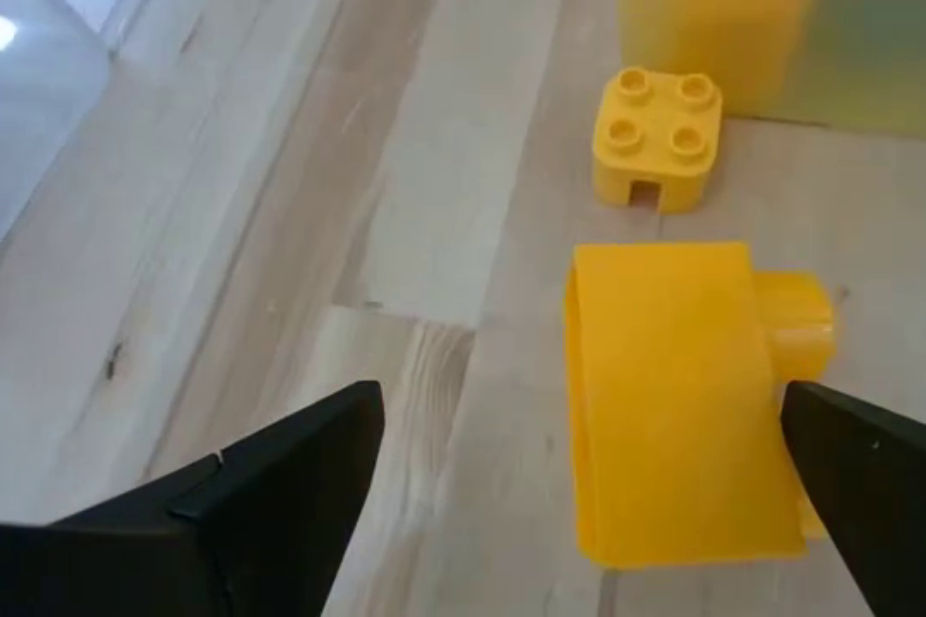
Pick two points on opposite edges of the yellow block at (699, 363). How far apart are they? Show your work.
Actual span ≈ 6.5 cm
Edge pixels: (698, 244), (703, 563)
Span in pixels = √((703 − 698)² + (563 − 244)²) = 319 px
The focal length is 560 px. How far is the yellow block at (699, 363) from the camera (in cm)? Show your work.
Depth = focal length × actual span / span in pixels = 560 × 6.5 / 319 = 11.4 cm
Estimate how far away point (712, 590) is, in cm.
12.6
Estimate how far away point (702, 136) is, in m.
0.137
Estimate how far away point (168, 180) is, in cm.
17.8
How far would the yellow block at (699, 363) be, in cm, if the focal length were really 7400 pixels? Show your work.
Depth = focal length × actual span / span in pixels = 7400 × 6.5 / 319 = 150.8 cm
